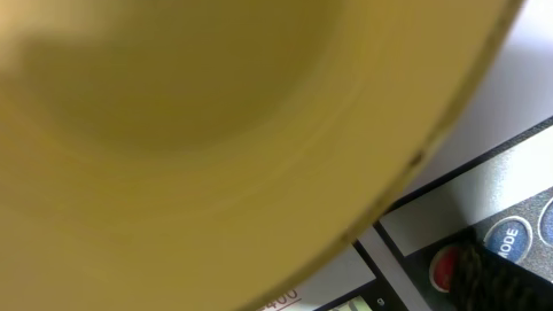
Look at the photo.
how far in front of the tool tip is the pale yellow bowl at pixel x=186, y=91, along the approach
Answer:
~1.2 cm
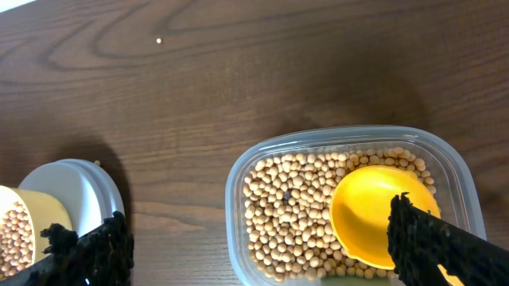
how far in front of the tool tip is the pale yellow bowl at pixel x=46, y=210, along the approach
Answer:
~12.2 cm
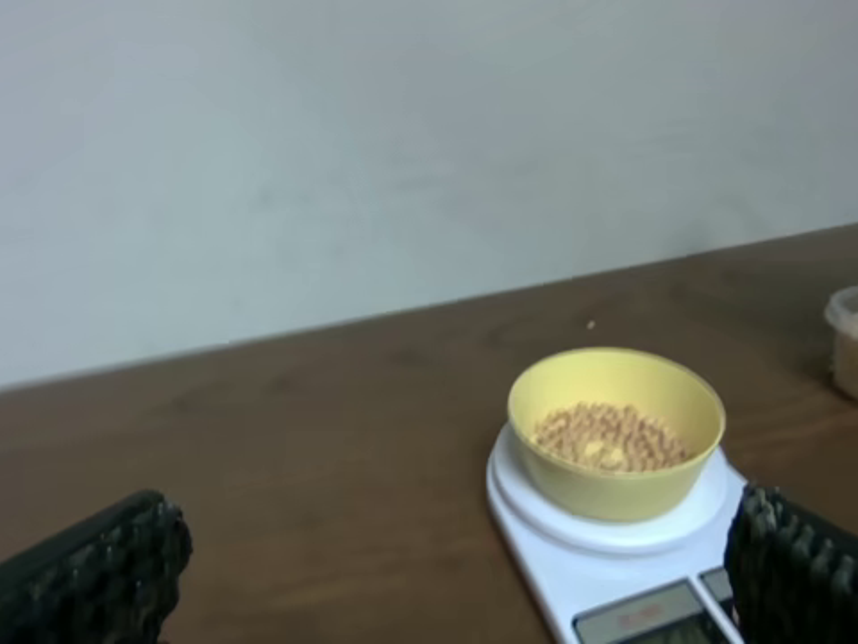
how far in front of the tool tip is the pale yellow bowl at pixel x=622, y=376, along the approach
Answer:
~25.5 cm
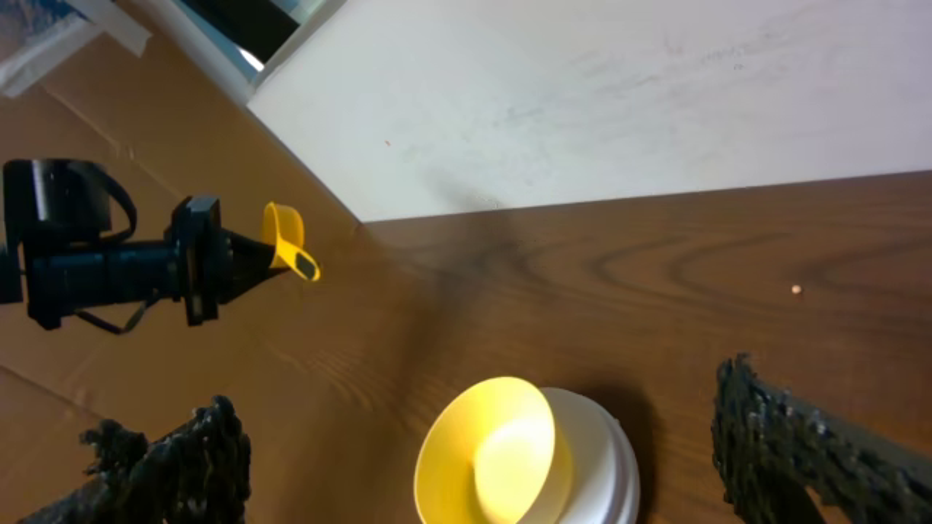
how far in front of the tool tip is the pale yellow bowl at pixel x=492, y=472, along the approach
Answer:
~19.1 cm
